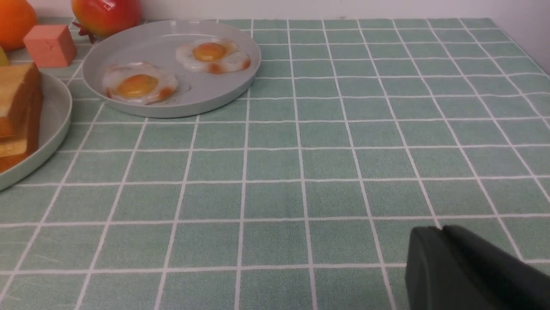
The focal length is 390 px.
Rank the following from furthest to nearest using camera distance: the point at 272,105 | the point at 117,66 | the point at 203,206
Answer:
the point at 117,66 → the point at 272,105 → the point at 203,206

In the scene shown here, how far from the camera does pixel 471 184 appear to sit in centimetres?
31.1

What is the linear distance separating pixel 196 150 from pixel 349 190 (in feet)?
0.454

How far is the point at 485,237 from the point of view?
0.899ft

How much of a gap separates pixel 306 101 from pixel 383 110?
77 mm

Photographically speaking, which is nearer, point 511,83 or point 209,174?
point 209,174

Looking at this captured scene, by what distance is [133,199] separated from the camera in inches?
11.93

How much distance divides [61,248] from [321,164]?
0.667 feet

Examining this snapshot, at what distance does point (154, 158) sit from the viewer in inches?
13.31

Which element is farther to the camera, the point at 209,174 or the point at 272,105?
the point at 272,105

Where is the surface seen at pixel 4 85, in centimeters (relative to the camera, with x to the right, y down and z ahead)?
(-24.4, -6.7, 34.1)

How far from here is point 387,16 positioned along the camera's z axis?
540mm

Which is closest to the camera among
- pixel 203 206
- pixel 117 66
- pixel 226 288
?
pixel 226 288

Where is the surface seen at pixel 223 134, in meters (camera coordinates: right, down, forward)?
(-0.055, -0.026, 0.362)

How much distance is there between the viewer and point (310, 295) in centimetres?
24.4

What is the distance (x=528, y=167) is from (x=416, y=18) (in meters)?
0.297

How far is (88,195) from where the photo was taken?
30.7 centimetres

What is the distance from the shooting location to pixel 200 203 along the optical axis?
0.300 meters

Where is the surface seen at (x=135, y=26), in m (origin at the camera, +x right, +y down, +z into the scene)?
(-0.182, -0.167, 0.483)

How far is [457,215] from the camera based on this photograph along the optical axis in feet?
0.948

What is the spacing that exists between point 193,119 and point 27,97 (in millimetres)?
146

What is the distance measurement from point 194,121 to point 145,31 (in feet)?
0.588
